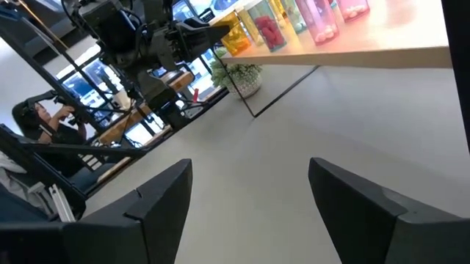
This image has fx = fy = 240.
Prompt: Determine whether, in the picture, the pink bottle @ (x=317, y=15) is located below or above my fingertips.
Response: above

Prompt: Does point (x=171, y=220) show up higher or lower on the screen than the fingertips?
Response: lower

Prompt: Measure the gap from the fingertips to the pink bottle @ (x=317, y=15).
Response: 6 inches

